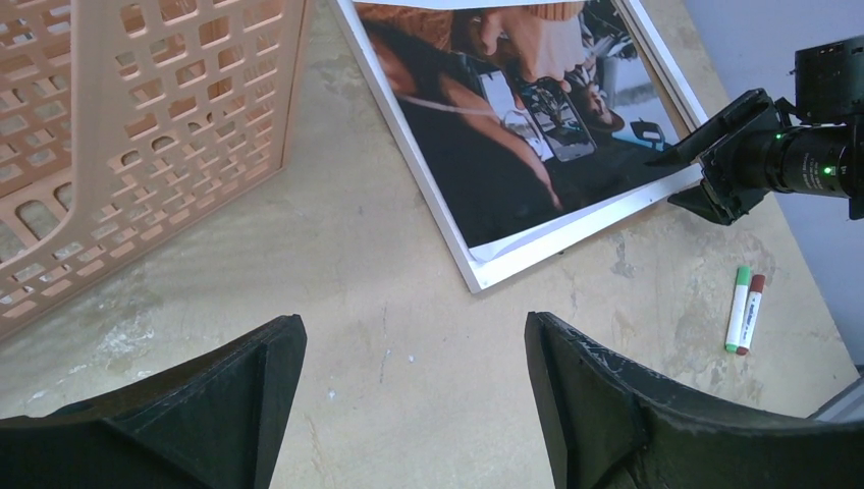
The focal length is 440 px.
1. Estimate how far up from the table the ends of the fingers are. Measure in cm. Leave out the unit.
22.3
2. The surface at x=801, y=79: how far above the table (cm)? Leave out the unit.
20.9
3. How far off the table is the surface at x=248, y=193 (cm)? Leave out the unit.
0.0
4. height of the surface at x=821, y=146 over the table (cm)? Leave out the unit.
19.8
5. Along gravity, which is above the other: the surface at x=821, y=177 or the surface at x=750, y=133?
surface at x=821, y=177
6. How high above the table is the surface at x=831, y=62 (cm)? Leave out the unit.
22.9
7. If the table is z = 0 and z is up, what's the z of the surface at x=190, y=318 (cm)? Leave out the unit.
0.0
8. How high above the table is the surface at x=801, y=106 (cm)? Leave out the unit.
20.1
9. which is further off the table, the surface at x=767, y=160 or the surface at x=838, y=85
surface at x=838, y=85
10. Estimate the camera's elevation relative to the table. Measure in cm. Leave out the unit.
36.4
